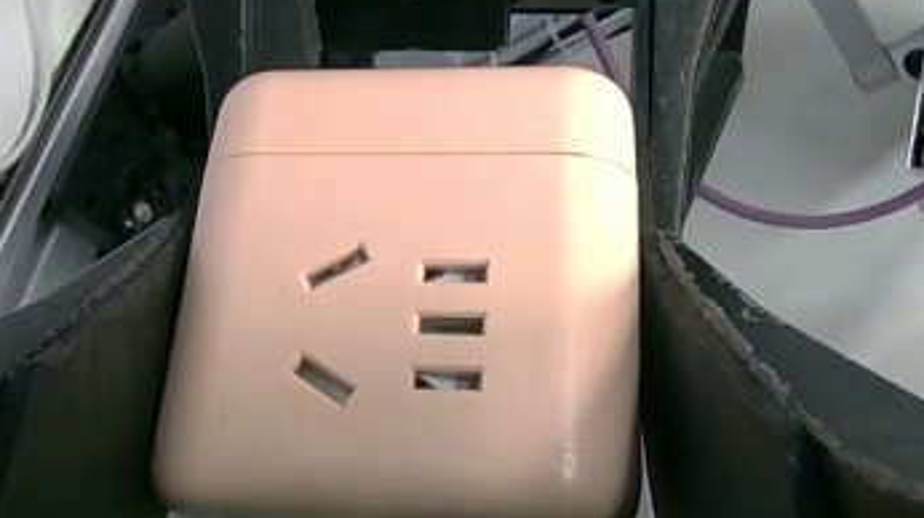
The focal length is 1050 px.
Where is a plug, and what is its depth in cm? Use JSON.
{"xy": [401, 375], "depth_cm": 11.7}
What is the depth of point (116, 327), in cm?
10.9
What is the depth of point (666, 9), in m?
0.158
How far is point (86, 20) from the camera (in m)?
0.527
